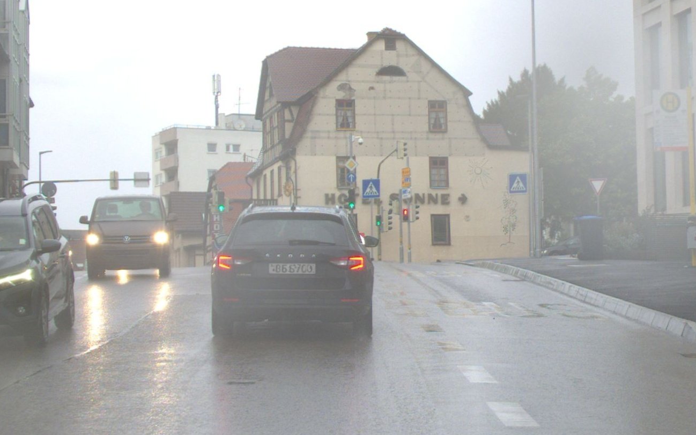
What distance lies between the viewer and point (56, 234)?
21021mm

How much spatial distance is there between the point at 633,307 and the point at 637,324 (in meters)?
3.69

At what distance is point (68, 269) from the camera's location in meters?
19.9

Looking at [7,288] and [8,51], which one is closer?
[7,288]

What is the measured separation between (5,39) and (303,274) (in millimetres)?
32804

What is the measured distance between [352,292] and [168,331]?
3.06 m

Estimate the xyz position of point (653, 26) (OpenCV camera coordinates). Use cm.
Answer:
(1157, -720, 6921)

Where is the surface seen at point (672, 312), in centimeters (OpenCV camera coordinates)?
(421, 123, 2373)

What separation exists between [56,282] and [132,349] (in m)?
1.65

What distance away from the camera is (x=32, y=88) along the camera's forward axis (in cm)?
5808

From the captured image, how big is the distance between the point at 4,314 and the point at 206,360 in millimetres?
3316

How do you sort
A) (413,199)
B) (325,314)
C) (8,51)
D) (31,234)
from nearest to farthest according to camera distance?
(325,314)
(31,234)
(8,51)
(413,199)

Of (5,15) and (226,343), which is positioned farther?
(5,15)

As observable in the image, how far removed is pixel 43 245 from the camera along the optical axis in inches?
807

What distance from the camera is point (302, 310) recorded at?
19246mm

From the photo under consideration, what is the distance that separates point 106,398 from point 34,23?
46.1m

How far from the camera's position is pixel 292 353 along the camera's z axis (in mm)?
18089

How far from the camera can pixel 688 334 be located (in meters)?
21.6

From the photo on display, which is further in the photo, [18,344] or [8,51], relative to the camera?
[8,51]

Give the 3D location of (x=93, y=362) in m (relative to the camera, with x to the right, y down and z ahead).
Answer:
(-2.41, 1.36, 17.48)

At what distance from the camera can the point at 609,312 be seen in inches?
1015

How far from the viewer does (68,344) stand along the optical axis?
65.4ft

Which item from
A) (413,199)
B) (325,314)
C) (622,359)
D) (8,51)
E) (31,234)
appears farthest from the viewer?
(413,199)
